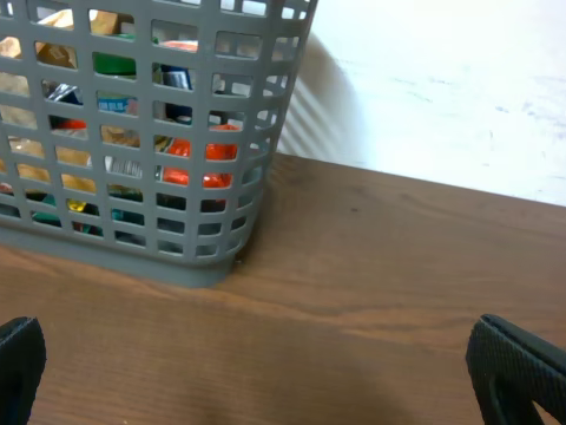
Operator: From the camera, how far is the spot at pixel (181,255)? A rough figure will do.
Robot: 31 cm
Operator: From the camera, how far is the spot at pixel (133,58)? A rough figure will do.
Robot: 21 cm
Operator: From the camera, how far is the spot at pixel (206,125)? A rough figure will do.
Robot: 24 cm
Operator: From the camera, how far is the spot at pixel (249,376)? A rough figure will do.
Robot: 28 cm
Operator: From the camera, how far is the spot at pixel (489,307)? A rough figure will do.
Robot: 39 cm
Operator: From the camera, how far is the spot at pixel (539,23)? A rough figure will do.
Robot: 52 cm
